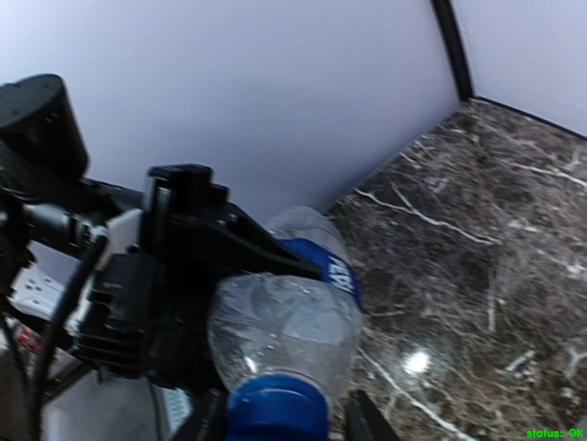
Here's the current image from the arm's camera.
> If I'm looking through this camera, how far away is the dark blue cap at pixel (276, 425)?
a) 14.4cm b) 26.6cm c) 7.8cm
c
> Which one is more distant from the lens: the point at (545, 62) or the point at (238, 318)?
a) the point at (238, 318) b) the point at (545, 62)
b
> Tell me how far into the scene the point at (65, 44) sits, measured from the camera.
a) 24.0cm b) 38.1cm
b
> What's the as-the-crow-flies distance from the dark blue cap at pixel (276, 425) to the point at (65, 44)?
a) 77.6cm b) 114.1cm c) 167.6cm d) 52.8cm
d
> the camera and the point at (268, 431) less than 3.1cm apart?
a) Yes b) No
b
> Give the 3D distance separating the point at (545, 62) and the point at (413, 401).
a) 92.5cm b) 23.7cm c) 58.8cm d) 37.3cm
c
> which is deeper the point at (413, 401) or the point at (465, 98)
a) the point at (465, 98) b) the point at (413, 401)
a
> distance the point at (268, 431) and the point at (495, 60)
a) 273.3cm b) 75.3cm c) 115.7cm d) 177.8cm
b
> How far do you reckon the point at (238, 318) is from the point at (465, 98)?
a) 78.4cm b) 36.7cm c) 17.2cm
a
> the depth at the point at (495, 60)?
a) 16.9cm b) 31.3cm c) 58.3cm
c
